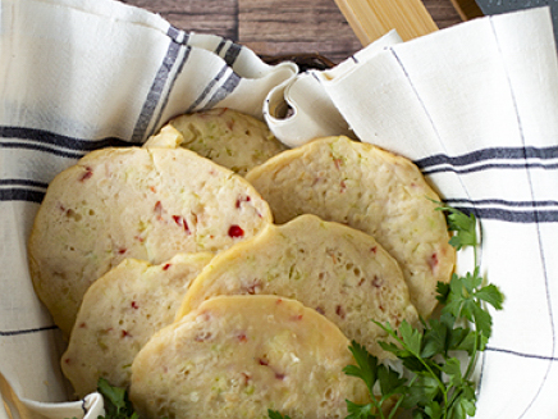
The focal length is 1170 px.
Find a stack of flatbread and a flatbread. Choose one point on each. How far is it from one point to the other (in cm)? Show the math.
Stack of flatbread: at (236, 274), depth ≈ 58.0 cm
Flatbread: at (133, 218), depth ≈ 60.6 cm
Offset across the image ≈ 5.9 cm
Depth offset = 60.6 - 58.0 = 2.6 cm
Distance = √(offset across the image² + depth offset²) = √(5.9² + 2.6²) = 6.4 cm
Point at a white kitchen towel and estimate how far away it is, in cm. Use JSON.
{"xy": [9, 351], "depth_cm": 60.3}
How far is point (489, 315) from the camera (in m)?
0.59
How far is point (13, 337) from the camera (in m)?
0.61
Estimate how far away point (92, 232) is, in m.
0.61
